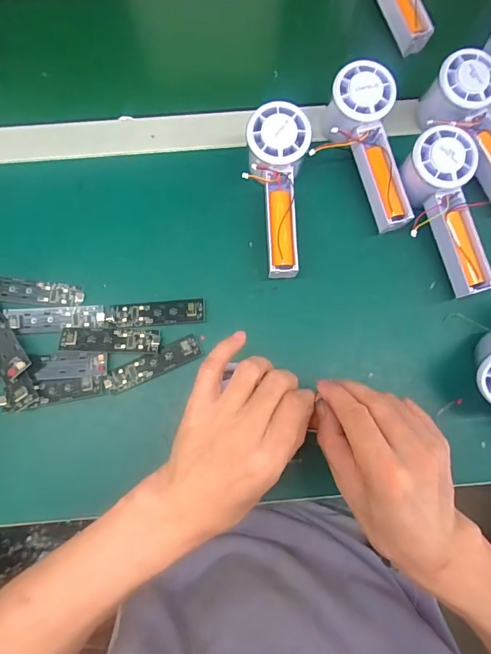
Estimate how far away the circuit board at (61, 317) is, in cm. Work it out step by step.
Opposite edges: (7, 322), (105, 317)
True span ≈ 9.2 cm
Span in the image = √((105 − 7)² + (322 − 317)²) = 98 px
Focal length ≈ 420 px
Distance = focal length × true span / span in the image = 420 × 9.2 / 98 = 39.4 cm
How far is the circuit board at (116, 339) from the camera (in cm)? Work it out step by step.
Opposite edges: (60, 338), (161, 341)
True span ≈ 9.4 cm
Span in the image = √((161 − 60)² + (341 − 338)²) = 101 px
Distance = focal length × true span / span in the image = 420 × 9.4 / 101 = 39.1 cm
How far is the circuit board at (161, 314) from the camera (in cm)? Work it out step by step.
Opposite edges: (105, 318), (205, 310)
True span ≈ 9.4 cm
Span in the image = √((205 − 105)² + (318 − 310)²) = 100 px
Distance = focal length × true span / span in the image = 420 × 9.4 / 100 = 39.5 cm
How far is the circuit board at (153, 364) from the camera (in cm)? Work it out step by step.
Opposite edges: (104, 386), (200, 344)
True span ≈ 9.6 cm
Span in the image = √((200 − 104)² + (386 − 344)²) = 105 px
Distance = focal length × true span / span in the image = 420 × 9.6 / 105 = 38.4 cm
